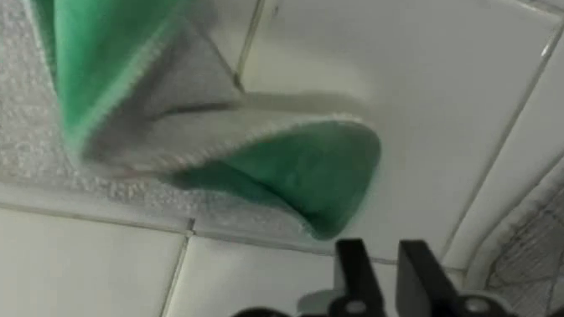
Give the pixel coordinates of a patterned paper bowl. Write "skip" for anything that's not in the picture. skip
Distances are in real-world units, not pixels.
How far are the spot at pixel (120,309) and the spot at pixel (461,109) from each other? No need to be exact. Say it as you would aloud. Fifteen centimetres.
Point to a rag. Write "skip" for anything that's not in the picture. (116,27)
